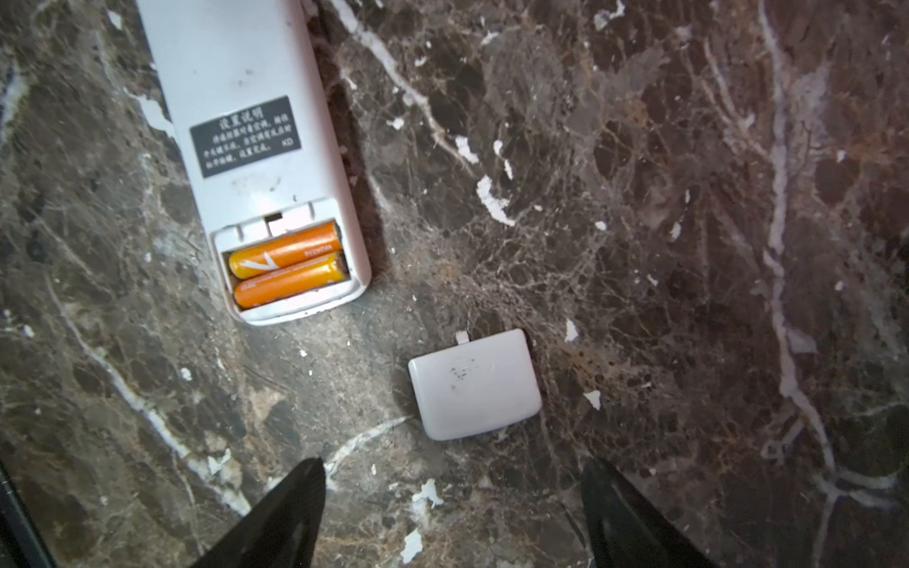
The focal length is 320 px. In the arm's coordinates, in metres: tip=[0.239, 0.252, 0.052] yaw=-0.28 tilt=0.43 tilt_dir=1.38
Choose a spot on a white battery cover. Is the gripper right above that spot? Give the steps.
White battery cover: at (475, 386)
Spot straight below the gripper: (450, 425)
Gap right in the picture: about 0.009 m
Gap up in the picture: about 0.015 m
Picture right, in the arm's axes = (cos(yaw), sin(yaw)) = (cos(-0.28), sin(-0.28)) = (0.961, -0.276)
Picture up, in the arm's axes = (-sin(yaw), cos(yaw)) = (0.276, 0.961)
Move = gap right * picture right + gap up * picture up = 0.009 * (0.961, -0.276) + 0.015 * (0.276, 0.961) = (0.013, 0.012) m
Target = tip + move = (0.239, 0.252) + (0.013, 0.012) = (0.252, 0.264) m
Length of the move = sqrt(0.013^2 + 0.012^2) = 0.018 m
Lined up (within 0.02 m)? 0.018 < 0.02, so yes
